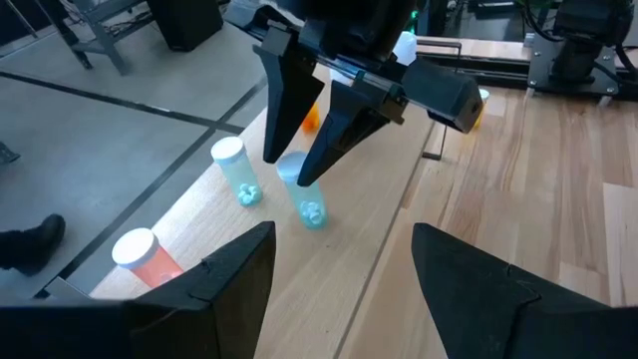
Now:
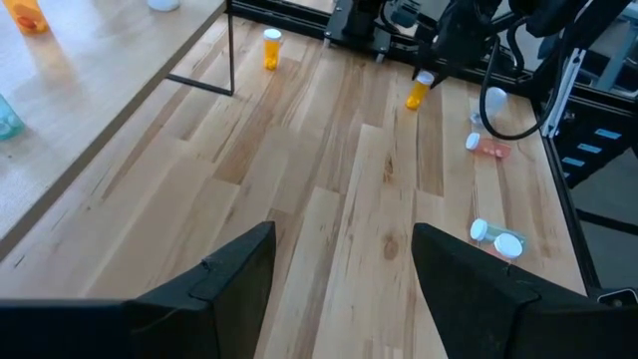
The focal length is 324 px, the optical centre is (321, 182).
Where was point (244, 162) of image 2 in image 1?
[469, 231]
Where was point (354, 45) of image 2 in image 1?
[562, 90]
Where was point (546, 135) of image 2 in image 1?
out of view
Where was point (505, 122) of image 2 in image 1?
out of view
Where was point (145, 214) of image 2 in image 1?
[382, 285]
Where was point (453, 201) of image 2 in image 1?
out of view
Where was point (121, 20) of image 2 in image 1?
hidden
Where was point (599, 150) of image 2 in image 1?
out of view
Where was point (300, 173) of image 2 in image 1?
[537, 244]
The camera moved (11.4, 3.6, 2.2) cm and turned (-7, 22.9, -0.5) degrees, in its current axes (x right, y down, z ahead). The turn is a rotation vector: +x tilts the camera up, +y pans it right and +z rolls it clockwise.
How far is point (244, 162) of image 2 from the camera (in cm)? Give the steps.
In image 1: (469, 231)
Lens distortion: small
Without the rotation = (469, 231) rotated by (7, -22.9, 0.5) degrees = (329, 189)
Disparity in x = 329 - 244 = 85 px
Pixels from centre = 329 - 321 = 8 px
Depth = (focal length × move right - pixels from centre × move ahead) / disparity = (324 × 11.4 - 8 × 2.2) / 85 = (3693.6 - 17.6) / 85 = 3676 / 85 = 43.2 cm
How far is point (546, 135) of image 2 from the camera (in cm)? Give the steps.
In image 1: out of view, so can't triangulate
Depth ≈ 56.3 cm
